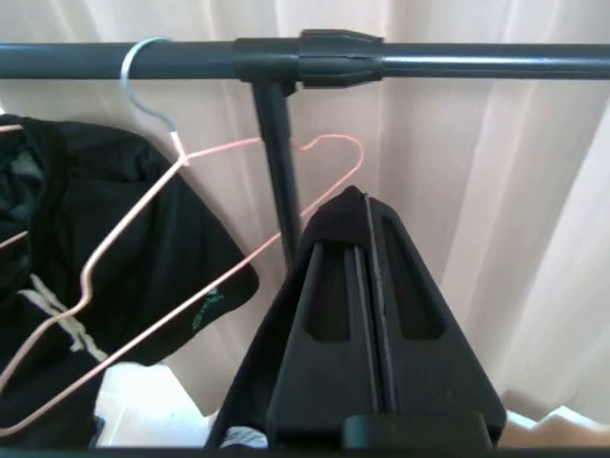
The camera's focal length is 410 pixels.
Q1. Can you measure pixel <94, 331> to pixel <6, 378>, in centimeters? Digits only.
A1. 10.6

Q2. Who's closer to the camera, pixel <112, 107> or pixel <290, 71>?
A2. pixel <290, 71>

Q3. Is pixel <99, 311> at less than 30 cm from the camera?
A3. No

Q4. Estimate how far from the lens pixel <94, 331> is. Measure in centimeters. Digits only.
A4. 58.3

Q5. Along the viewing direction, how far away is pixel <6, 378>, in centimeters? Digits only.
A5. 50.9

Q6. What is the depth value of pixel <196, 354>, in centimeters? Digits only.
A6. 107.0

Q7. Compute the depth of pixel <239, 183> in camera coordinates. Measure in centimeters. Digits only.
A7. 70.2

Q8. What is the direct line distance between pixel <112, 107> and pixel <196, 354>, in centimeters? Digits only.
A8. 70.5

